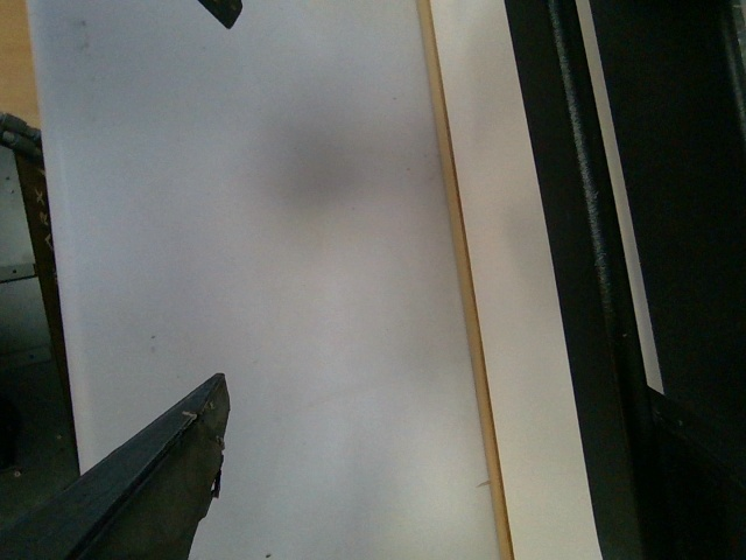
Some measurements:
[request] How much further along its pointing direction must the tool tip go to reach the level of the handle near x=560, y=233? I need it in cm.
[reply] 0.7 cm
[request] In the wrist cam, what up/down offset separates the end effector's pointing axis from the handle near x=560, y=233? I need it in cm.
[reply] up: 3.3 cm
[request] Where does the handle near x=560, y=233 sit laterally compared with the fingertips? I need it in cm.
[reply] right: 2.8 cm
